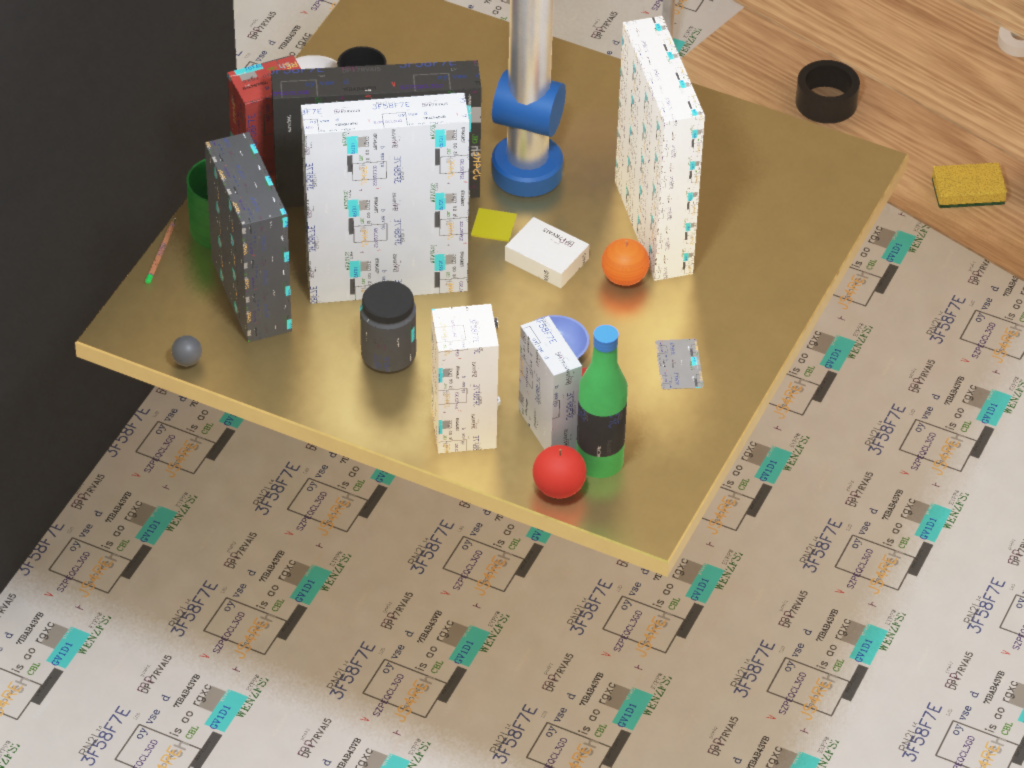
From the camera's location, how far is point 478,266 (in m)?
4.903

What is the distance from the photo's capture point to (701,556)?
548.3 cm

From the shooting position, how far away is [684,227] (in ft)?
15.846

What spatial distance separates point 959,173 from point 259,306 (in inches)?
64.21

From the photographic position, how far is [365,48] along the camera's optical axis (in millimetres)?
5020

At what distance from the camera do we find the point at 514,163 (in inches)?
196.01

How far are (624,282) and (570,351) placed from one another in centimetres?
29.5

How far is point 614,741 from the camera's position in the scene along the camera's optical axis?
525.0 centimetres

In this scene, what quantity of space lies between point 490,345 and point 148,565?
1086 mm

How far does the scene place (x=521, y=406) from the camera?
185.63 inches

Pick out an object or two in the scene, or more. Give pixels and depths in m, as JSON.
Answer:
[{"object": "box", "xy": [548, 384], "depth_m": 4.589}]

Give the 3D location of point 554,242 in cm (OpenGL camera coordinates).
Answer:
(5.6, 18.6, -489.5)

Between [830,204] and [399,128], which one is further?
[830,204]

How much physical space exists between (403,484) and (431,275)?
78.6 centimetres

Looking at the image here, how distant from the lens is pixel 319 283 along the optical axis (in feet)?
15.832

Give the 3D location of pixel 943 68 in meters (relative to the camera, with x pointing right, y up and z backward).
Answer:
(0.679, 0.496, -5.855)

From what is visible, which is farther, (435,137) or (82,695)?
(82,695)

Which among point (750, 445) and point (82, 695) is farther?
point (750, 445)
